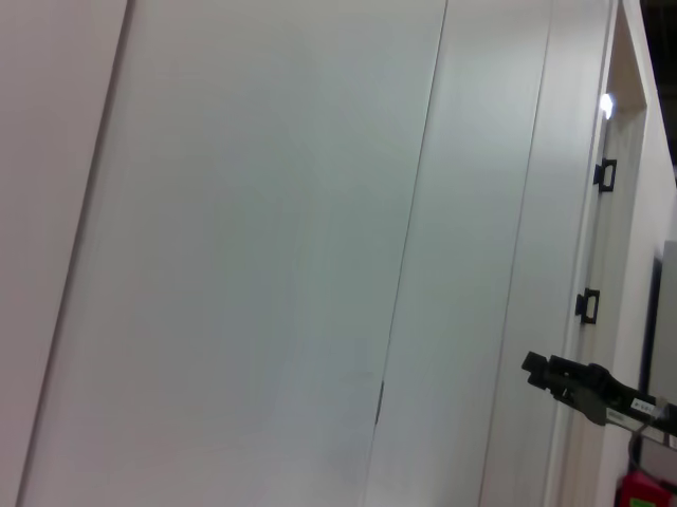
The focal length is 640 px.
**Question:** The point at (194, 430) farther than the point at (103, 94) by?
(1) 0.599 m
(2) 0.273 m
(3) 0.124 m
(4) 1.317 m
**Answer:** (3)

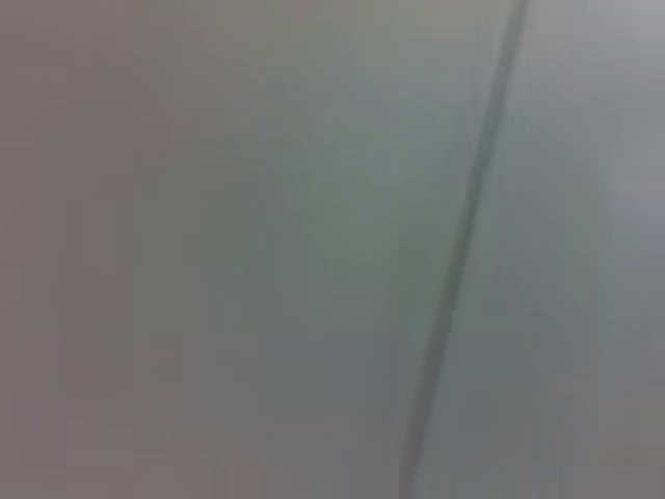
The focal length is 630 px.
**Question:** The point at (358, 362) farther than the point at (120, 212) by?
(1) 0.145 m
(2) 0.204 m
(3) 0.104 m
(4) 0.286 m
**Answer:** (3)

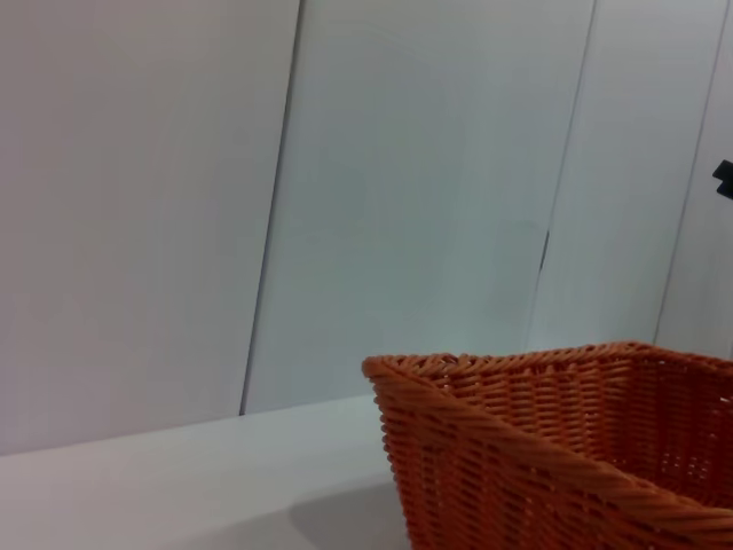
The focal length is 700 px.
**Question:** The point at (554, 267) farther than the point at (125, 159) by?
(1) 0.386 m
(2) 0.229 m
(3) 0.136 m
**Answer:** (1)

